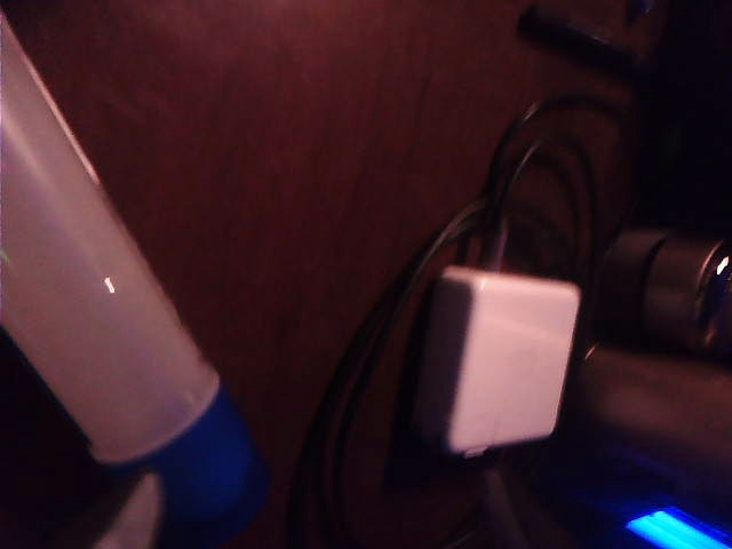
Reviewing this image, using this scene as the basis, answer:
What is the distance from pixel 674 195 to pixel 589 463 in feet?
0.614

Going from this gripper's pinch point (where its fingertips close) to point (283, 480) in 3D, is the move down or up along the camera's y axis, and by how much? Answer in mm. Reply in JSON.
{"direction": "down", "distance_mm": 45}

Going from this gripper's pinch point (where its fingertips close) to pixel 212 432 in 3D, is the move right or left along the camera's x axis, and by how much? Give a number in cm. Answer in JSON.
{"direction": "left", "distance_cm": 3.6}

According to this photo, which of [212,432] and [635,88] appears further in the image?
[635,88]

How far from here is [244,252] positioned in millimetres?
182

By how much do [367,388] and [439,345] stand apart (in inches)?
1.44

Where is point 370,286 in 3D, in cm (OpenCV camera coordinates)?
(-0.1, 0.6, 21.8)

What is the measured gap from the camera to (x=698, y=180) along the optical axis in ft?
1.163

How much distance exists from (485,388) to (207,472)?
12.9 cm

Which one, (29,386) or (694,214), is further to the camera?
(694,214)

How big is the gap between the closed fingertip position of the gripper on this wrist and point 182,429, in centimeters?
6.0

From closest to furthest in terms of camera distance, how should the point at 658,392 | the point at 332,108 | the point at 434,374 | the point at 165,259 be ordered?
the point at 165,259 → the point at 332,108 → the point at 434,374 → the point at 658,392

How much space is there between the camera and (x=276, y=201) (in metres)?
0.186

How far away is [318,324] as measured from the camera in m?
0.205

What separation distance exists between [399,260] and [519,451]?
0.464 feet

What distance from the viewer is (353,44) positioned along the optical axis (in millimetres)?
195

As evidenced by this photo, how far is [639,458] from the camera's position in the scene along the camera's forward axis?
0.275 metres

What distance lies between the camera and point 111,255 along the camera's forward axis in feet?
0.415

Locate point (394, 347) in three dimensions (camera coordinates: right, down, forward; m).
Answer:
(0.010, 0.033, 0.231)

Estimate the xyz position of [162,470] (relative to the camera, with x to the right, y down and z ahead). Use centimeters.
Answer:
(-5.5, 5.2, 13.7)

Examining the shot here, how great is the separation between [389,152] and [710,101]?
0.255 metres

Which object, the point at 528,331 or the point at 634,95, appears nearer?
the point at 528,331

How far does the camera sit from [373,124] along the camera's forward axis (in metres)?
0.206

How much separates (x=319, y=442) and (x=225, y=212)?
10.2cm

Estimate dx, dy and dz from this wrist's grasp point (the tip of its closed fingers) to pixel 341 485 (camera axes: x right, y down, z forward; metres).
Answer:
(-0.004, 0.054, 0.128)

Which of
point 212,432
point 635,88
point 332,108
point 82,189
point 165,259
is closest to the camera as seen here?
point 82,189

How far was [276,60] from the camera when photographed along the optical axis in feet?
0.584
